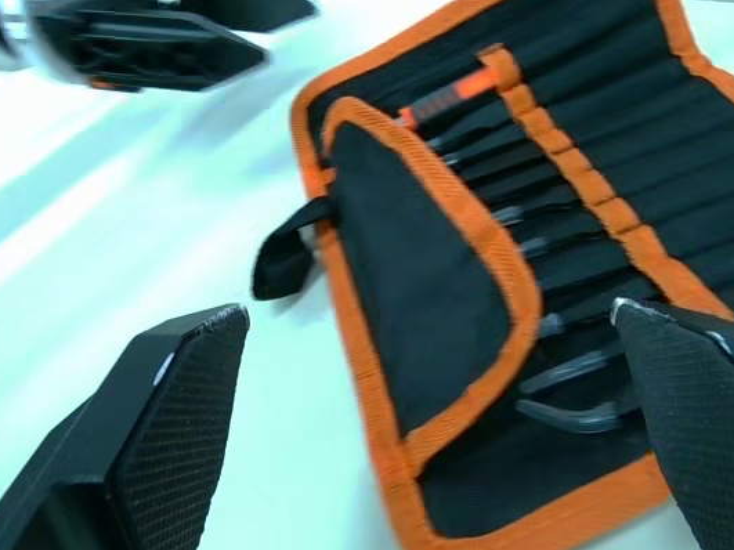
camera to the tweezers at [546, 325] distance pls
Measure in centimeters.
Approx. 15.0 cm
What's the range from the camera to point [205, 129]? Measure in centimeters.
Approx. 32.3 cm
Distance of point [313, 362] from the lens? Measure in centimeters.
Approx. 19.0 cm
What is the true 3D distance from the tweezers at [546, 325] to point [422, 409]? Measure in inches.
Approx. 1.7 in
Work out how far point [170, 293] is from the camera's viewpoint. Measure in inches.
Approx. 9.4 in
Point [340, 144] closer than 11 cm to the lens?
No
